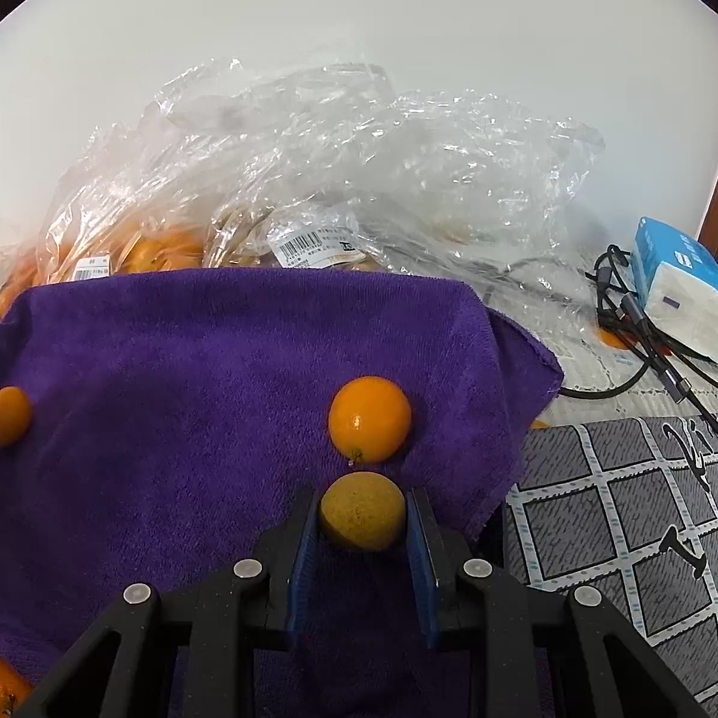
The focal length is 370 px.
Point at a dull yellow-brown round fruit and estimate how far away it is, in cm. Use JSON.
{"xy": [363, 509], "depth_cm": 10.4}
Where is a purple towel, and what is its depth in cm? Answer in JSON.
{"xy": [180, 393], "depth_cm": 16.9}
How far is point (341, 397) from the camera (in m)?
0.137
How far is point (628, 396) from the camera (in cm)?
17.2
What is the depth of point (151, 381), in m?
0.174
